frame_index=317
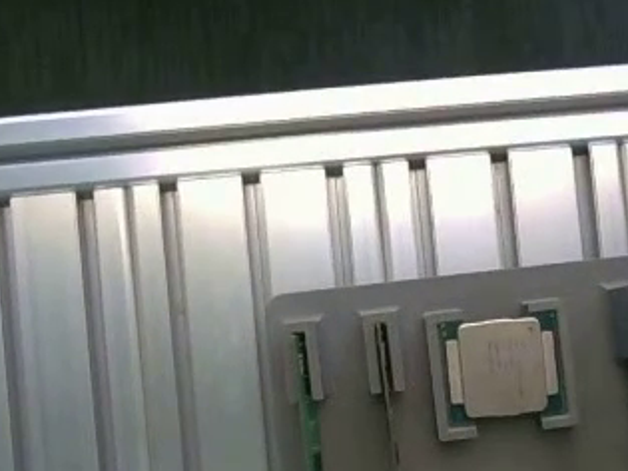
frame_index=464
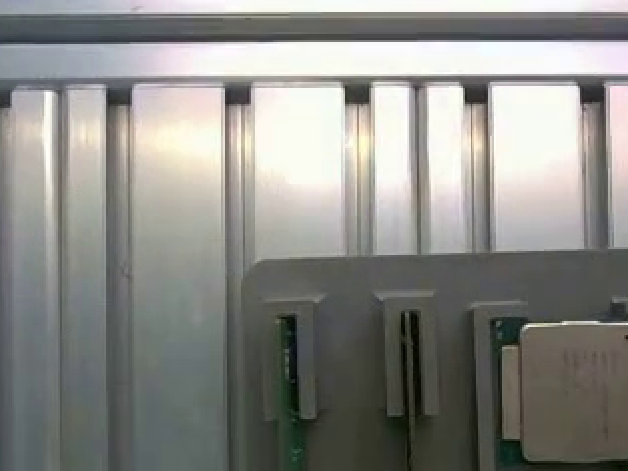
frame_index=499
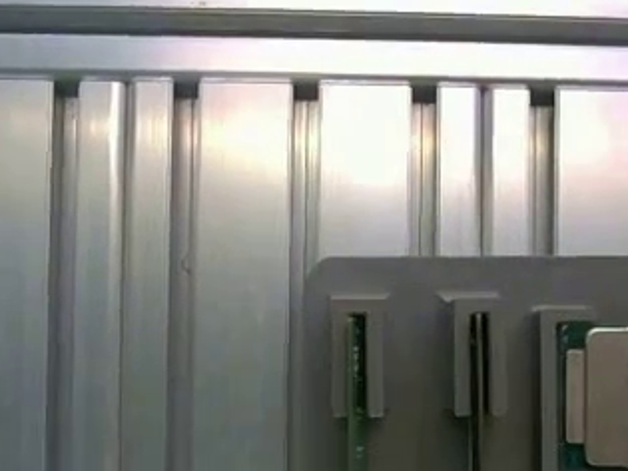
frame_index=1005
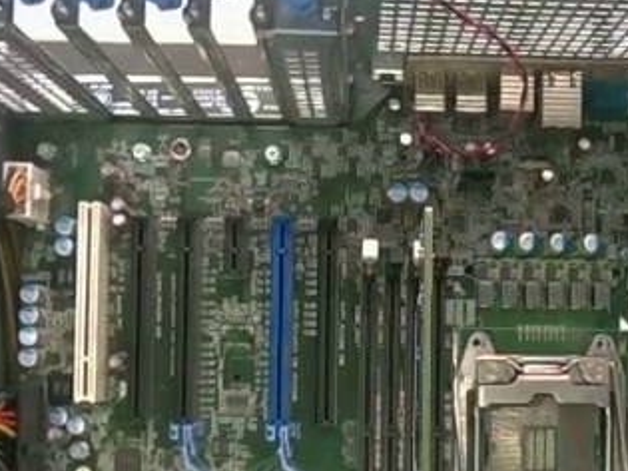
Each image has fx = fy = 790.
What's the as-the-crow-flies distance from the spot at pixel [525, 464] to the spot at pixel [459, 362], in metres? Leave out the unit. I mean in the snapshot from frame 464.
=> 0.038
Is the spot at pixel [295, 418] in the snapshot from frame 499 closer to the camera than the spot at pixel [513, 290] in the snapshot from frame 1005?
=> Yep.
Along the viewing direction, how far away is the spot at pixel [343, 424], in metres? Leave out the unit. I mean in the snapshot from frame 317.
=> 0.357
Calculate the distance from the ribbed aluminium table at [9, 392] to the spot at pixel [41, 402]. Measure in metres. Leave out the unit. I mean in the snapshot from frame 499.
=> 0.011
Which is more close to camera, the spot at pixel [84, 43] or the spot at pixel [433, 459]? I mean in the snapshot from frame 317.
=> spot at pixel [433, 459]
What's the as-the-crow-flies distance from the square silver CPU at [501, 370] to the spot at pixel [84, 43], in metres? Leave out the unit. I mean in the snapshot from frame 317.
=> 1.105
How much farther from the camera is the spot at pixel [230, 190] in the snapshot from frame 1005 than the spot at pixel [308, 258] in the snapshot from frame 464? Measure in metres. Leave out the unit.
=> 0.101
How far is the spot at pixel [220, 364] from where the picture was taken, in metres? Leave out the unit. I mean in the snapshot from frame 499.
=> 0.260
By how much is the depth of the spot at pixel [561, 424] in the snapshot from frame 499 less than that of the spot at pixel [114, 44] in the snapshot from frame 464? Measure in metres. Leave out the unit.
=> 0.044
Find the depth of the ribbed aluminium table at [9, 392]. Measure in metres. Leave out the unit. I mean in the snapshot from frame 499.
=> 0.262
